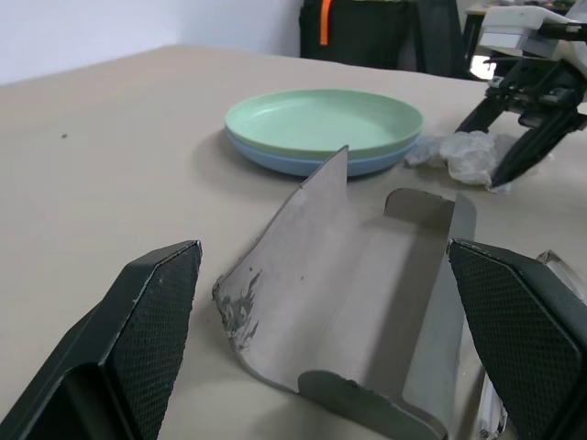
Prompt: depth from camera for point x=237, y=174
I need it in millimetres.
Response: 285

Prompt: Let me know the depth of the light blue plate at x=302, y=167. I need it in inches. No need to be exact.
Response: 10

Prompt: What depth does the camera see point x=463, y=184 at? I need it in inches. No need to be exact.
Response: 11

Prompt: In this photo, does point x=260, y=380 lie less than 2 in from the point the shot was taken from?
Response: no

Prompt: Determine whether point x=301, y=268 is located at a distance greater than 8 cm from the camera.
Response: yes

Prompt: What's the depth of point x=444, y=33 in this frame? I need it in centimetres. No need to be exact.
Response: 98

